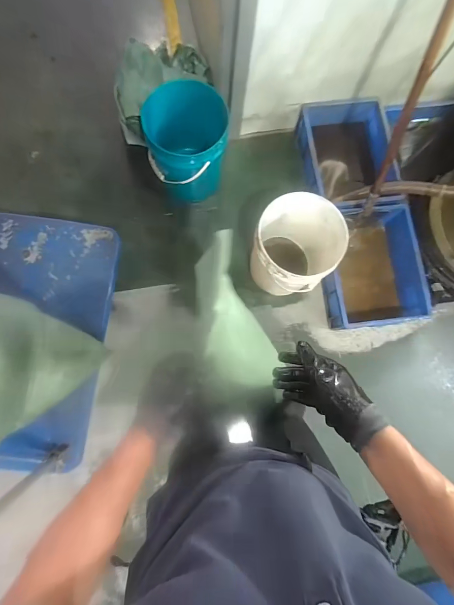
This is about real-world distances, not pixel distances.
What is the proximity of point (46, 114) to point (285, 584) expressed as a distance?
1988mm

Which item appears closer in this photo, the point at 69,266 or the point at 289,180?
the point at 69,266

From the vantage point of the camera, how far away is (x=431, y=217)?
4.331 feet

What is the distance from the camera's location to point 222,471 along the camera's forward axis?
452mm

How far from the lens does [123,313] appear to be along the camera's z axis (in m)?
1.339

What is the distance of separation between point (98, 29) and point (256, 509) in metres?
2.337

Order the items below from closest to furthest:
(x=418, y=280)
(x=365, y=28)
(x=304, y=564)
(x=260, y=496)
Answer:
(x=304, y=564), (x=260, y=496), (x=365, y=28), (x=418, y=280)

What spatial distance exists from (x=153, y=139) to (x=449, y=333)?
4.776 feet

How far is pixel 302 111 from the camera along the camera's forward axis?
1366 millimetres

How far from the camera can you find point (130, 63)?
135.3 cm

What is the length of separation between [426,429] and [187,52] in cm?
198.8

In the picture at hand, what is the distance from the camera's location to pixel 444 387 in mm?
1412

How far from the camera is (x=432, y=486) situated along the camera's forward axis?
38.2 cm

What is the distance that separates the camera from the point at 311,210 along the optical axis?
1.206m

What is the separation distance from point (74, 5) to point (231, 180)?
1.227 m

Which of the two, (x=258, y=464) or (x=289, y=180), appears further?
(x=289, y=180)

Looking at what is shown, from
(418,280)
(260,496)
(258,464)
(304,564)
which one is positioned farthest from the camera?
(418,280)

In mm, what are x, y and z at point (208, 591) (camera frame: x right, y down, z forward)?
(-13, 207, 236)

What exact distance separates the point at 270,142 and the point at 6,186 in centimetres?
117.6

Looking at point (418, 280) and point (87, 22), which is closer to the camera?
point (418, 280)

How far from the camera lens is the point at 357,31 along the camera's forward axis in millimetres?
1082

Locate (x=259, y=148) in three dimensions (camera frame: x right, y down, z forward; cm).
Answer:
(15.0, -71.5, 153.9)

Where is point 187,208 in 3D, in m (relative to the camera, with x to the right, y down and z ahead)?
(-0.168, -0.398, 1.396)
